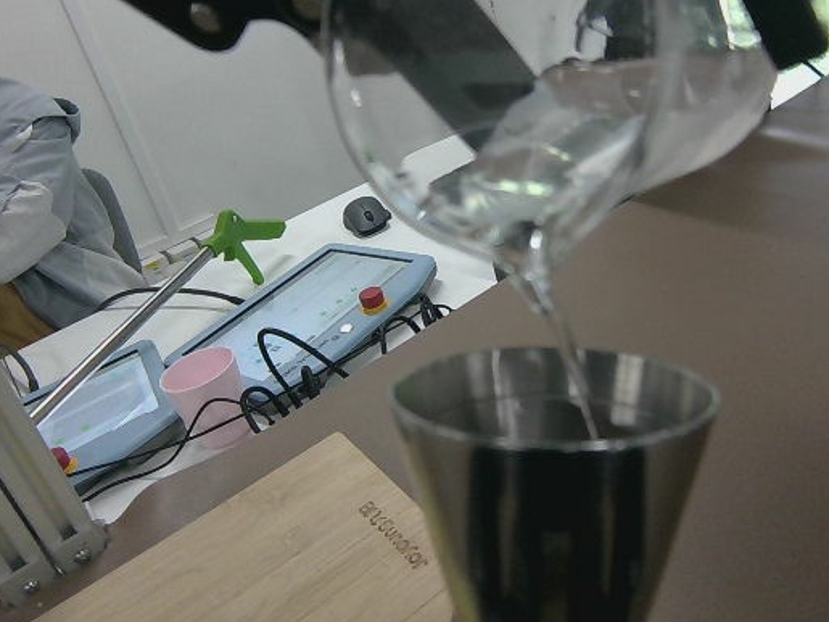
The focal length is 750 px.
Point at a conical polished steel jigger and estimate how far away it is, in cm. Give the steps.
Pixel: (551, 522)
Endpoints: (417, 488), (688, 488)
Apparent span = 688 − 417 = 271 px
True span ≈ 3.8 cm
Distance from the camera = focal length × true span / apparent span = 750 × 3.8 / 271 = 10.5 cm
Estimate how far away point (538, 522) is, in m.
0.101
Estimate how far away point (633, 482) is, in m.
0.099
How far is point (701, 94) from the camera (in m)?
0.124
